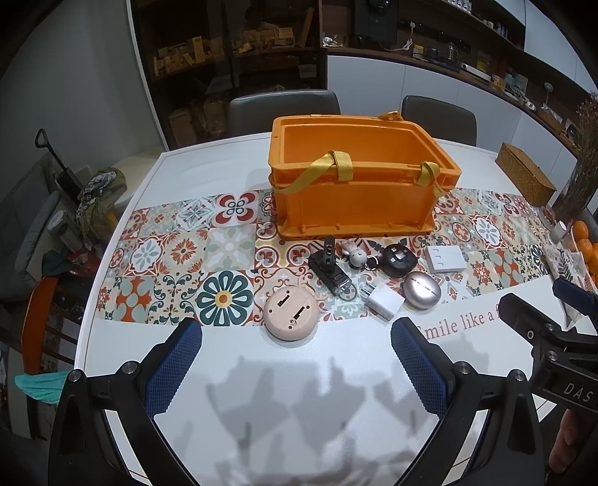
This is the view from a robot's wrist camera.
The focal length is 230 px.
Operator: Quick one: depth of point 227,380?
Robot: I'd say 25.9 centimeters.
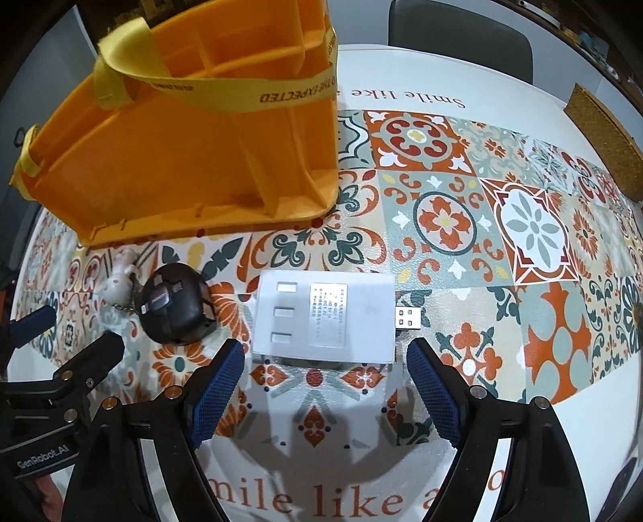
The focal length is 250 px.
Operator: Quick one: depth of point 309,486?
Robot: I'd say 10.5 centimeters.
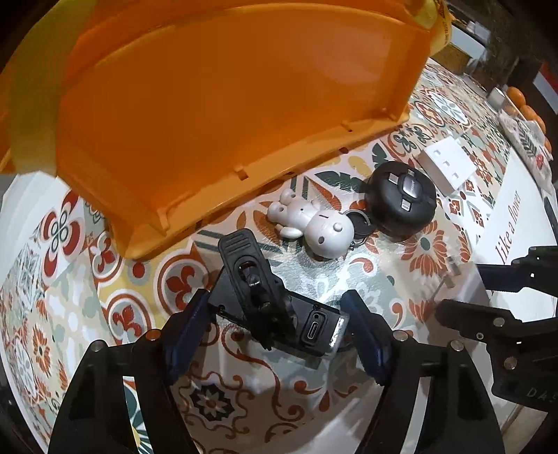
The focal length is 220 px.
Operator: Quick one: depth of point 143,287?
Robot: I'd say 12.2 centimeters.
